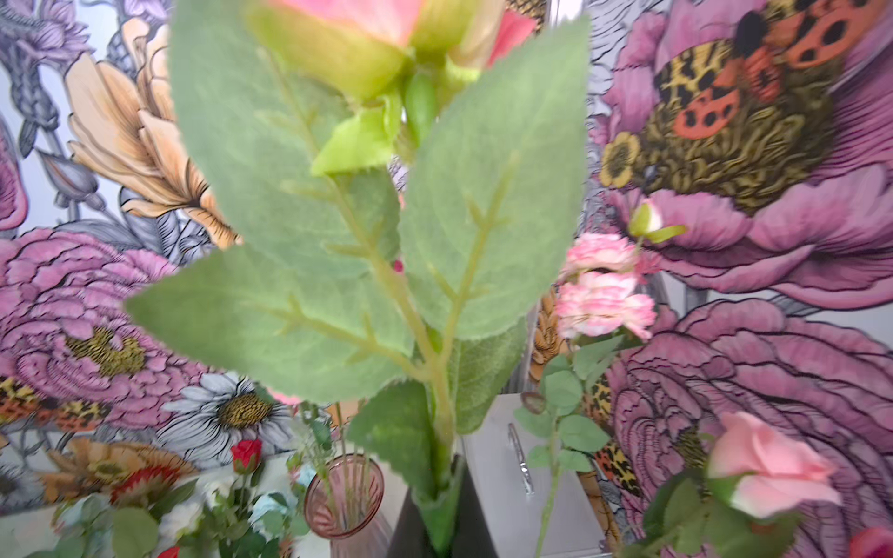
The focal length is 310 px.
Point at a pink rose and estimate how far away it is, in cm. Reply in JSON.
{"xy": [783, 466], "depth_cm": 18.3}
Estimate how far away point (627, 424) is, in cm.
42.5
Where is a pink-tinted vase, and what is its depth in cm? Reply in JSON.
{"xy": [345, 520], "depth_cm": 38.4}
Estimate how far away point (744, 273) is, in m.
0.27
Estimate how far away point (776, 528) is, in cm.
20.0
